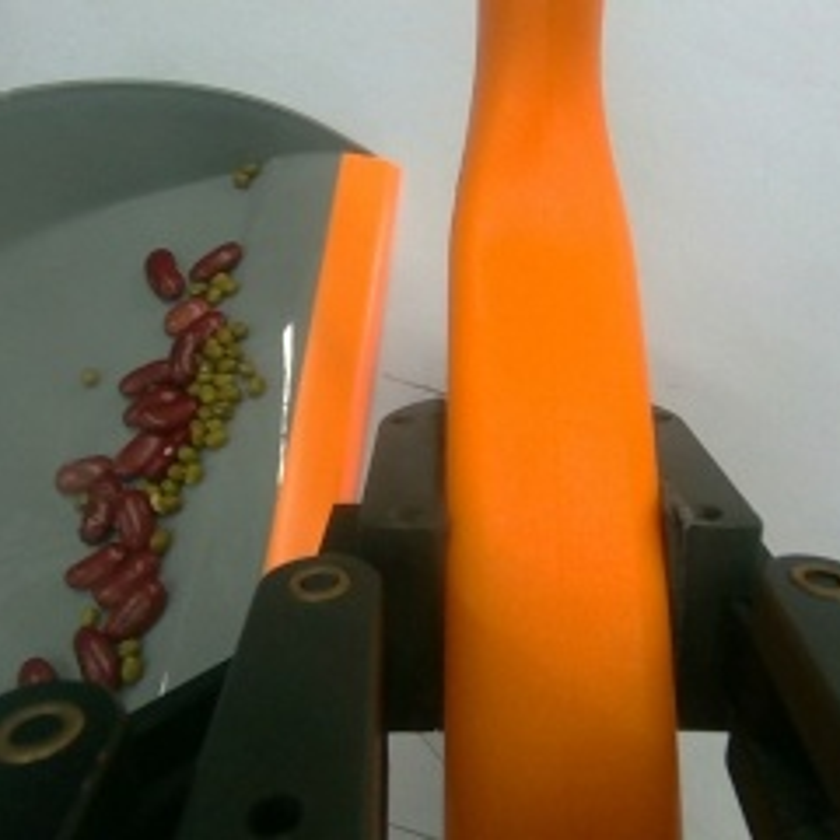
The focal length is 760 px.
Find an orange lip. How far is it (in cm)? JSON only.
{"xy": [337, 351], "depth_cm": 18.9}
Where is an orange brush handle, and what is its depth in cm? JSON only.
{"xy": [558, 435], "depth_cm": 8.3}
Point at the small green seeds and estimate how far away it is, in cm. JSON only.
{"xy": [208, 393], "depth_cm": 18.4}
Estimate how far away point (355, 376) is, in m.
0.186
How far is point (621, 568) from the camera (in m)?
0.077
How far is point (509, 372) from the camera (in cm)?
8.7
